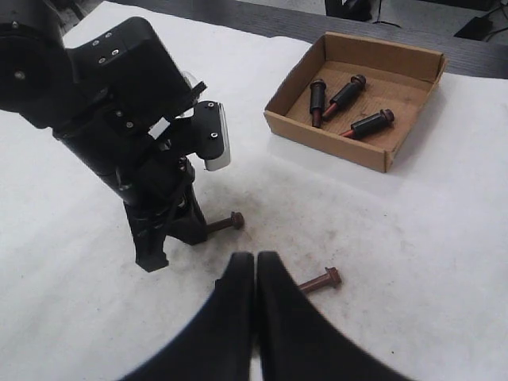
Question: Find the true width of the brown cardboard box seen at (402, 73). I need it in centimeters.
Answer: ~16.1 cm

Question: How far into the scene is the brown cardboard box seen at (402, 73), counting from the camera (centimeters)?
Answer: ~49.2 cm

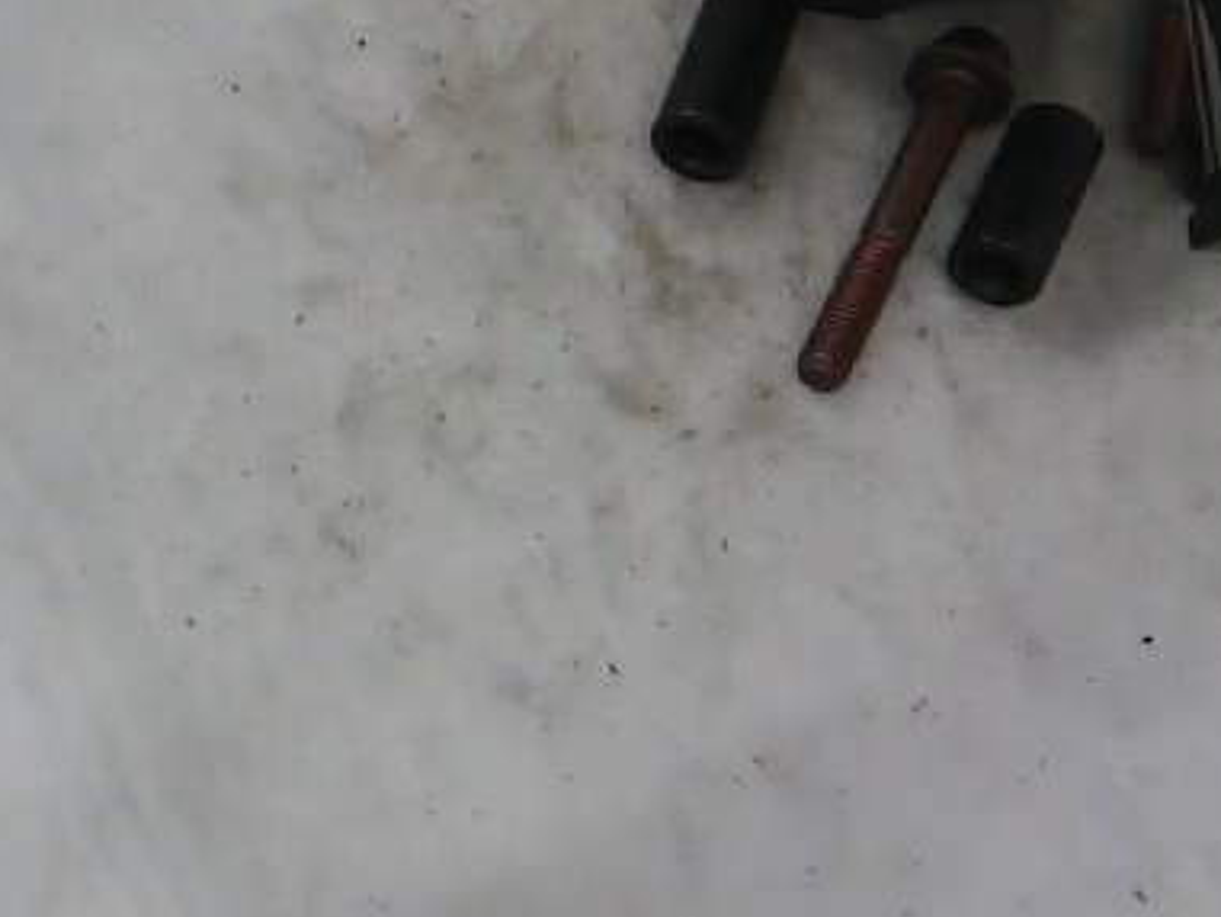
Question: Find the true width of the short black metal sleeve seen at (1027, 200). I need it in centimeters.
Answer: ~1.6 cm

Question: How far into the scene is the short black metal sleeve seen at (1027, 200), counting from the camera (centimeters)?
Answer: ~28.6 cm

